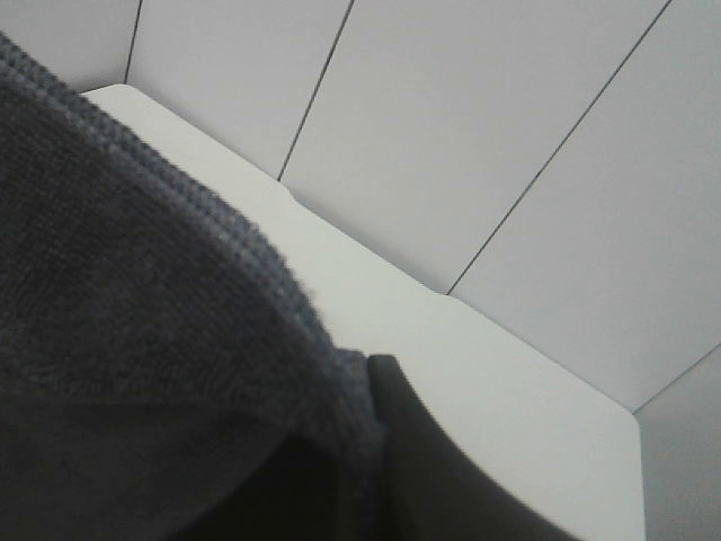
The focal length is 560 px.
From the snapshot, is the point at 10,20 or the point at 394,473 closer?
the point at 394,473

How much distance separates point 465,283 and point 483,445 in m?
0.31

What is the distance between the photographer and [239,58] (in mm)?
1008

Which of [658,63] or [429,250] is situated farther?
[429,250]

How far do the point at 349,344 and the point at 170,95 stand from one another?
2.051ft

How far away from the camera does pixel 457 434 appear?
0.81m

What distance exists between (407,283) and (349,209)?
17.9cm

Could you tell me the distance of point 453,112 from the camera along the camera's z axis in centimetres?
89.0

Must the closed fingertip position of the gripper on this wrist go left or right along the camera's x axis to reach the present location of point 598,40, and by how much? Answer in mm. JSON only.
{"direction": "right", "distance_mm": 319}

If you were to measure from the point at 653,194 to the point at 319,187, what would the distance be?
1.840 feet

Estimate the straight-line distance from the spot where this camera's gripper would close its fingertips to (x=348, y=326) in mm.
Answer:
759

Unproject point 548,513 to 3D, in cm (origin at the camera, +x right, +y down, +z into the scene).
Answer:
(25.5, 35.9, 77.2)

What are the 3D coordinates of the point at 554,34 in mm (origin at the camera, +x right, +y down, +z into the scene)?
(267, -294, 779)

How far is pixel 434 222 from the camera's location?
100.4 centimetres

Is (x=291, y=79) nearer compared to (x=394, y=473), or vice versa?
(x=394, y=473)

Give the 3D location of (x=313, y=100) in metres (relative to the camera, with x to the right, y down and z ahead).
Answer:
(-0.081, -0.259, 0.985)

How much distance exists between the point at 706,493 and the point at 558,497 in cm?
25.6

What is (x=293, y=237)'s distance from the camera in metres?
0.98

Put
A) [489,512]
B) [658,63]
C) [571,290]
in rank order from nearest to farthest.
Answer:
[489,512], [658,63], [571,290]

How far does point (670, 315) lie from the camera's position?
90.6 centimetres

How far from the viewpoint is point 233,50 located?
1.00 m

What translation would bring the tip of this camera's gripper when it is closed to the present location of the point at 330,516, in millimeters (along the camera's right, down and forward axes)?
(-4, -1, -56)

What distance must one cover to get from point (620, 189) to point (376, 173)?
0.39 meters

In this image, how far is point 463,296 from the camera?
3.443 ft

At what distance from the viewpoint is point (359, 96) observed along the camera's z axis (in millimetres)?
945

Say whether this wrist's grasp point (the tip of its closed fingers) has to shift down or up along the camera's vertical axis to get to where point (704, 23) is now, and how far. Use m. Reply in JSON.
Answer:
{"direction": "up", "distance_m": 0.312}

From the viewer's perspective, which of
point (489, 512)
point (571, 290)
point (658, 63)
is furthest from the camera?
point (571, 290)
